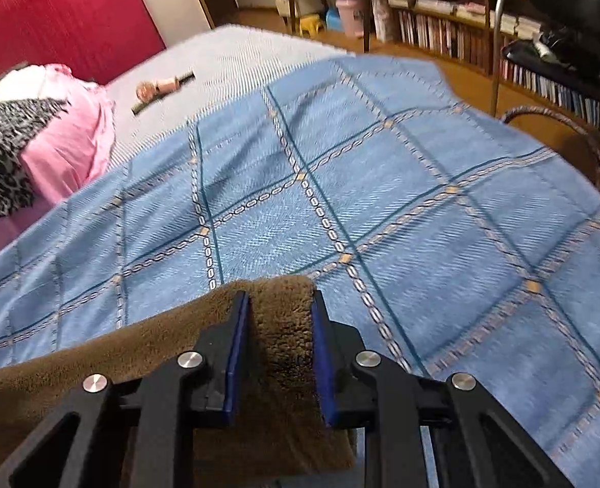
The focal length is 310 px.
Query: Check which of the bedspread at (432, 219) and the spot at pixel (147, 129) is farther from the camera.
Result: spot at pixel (147, 129)
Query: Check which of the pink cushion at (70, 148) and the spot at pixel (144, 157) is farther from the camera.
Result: pink cushion at (70, 148)
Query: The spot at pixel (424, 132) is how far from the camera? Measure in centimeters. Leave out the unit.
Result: 34.5
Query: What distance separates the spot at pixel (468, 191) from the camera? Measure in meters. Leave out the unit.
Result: 0.281
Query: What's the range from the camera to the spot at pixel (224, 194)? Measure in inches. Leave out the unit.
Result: 14.7
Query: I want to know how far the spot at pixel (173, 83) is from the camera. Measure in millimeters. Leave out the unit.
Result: 1175
